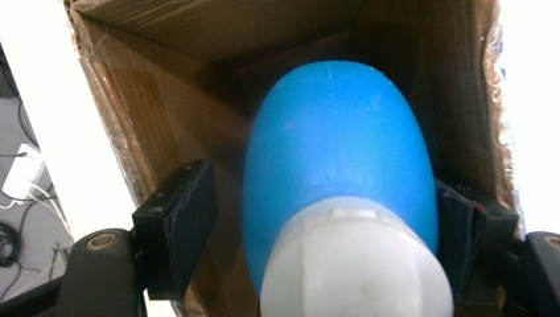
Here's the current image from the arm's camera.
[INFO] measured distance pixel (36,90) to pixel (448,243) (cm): 35.5
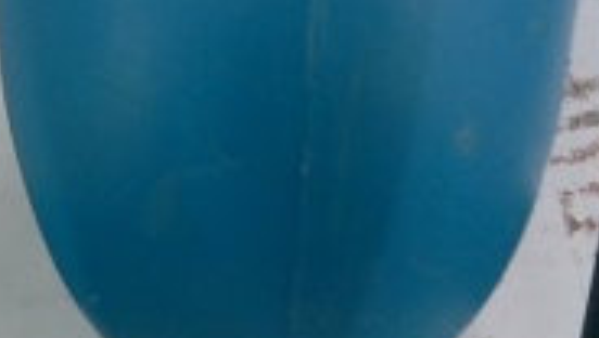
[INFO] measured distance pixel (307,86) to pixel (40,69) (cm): 2.1
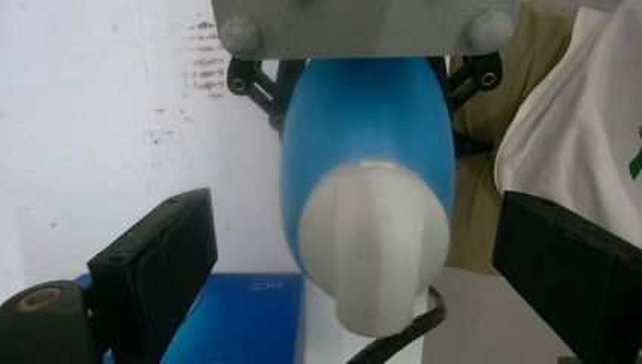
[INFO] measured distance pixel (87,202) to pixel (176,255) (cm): 34.8
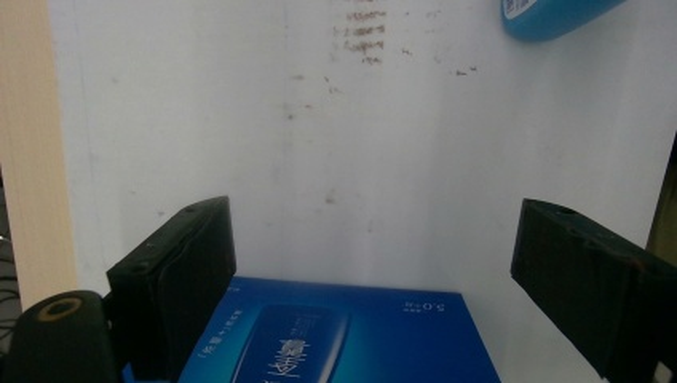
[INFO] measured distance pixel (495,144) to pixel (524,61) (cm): 6.4
